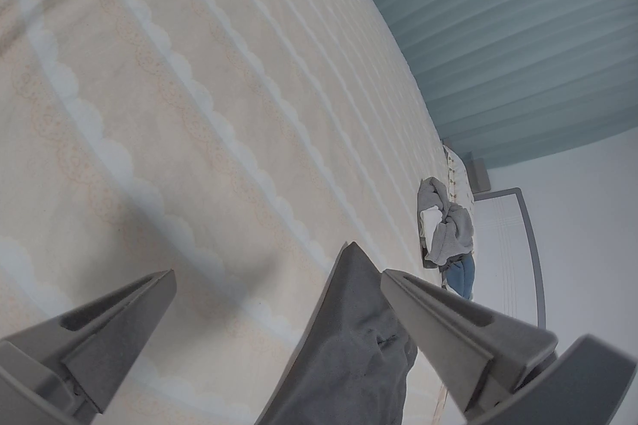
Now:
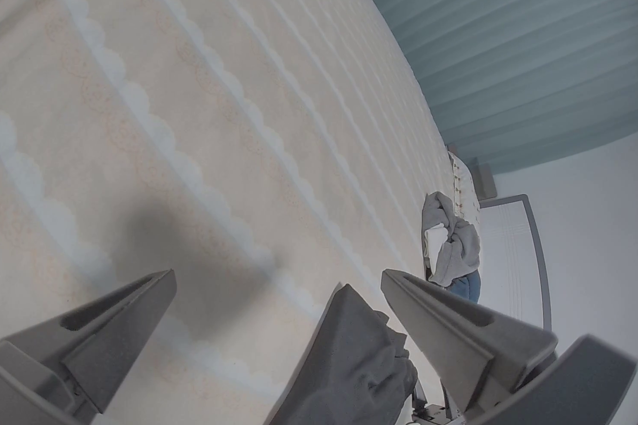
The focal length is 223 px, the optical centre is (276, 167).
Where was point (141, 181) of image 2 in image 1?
[186, 131]
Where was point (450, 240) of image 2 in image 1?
[445, 222]
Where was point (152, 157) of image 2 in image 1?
[195, 114]
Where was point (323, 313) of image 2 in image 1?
[333, 268]
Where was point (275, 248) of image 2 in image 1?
[293, 201]
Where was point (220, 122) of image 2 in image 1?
[247, 92]
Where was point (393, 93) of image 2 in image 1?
[389, 84]
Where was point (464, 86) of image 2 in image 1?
[459, 81]
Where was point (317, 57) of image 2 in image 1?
[322, 46]
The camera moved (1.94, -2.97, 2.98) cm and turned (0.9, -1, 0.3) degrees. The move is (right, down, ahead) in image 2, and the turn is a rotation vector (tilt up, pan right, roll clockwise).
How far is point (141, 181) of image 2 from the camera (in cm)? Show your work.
In image 1: (186, 131)
Lens distortion: too large to triangulate
Depth by eye: about 11.7 cm
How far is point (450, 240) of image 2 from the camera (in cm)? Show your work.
In image 1: (445, 222)
Lens distortion: too large to triangulate
Depth by eye: about 42.9 cm
